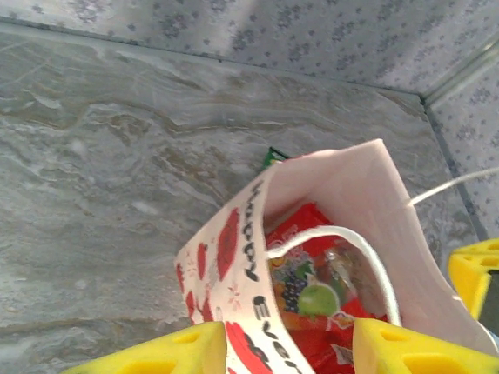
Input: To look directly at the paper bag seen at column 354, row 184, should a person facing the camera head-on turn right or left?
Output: left
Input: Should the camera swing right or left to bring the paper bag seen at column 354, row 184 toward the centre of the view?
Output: right
